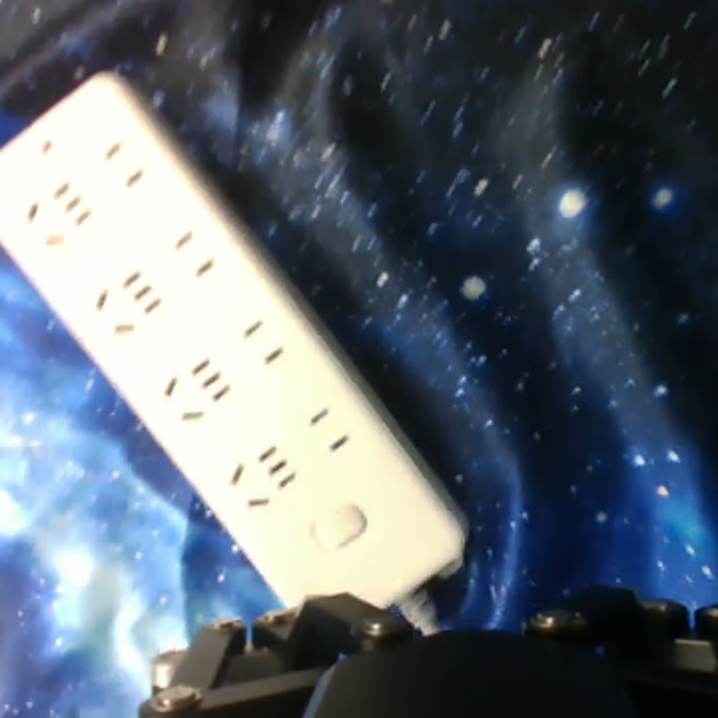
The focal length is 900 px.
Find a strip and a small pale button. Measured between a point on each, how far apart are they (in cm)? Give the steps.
Strip: at (200, 338), depth: about 34.4 cm
Small pale button: at (340, 527), depth: about 34.7 cm
Offset in the image plane: about 9.0 cm
Depth offset = 34.7 - 34.4 = 0.3 cm
Total distance = sqrt(offset in the image plane^2 + depth offset^2) = sqrt(9.0^2 + 0.3^2) = 9.0 cm
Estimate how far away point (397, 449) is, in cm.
34.6
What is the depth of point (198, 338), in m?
0.344
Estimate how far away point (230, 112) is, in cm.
36.2
